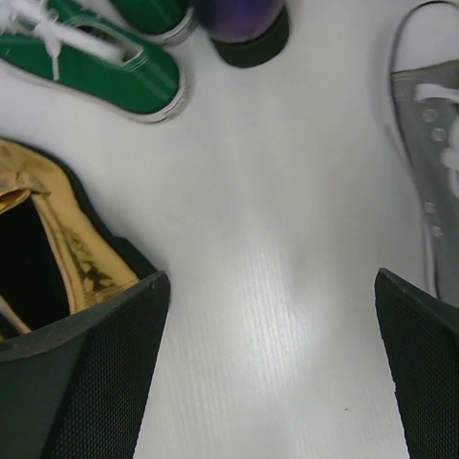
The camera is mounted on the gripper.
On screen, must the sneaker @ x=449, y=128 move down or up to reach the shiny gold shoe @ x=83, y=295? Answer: down
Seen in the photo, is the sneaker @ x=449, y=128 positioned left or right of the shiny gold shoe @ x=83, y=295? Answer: right
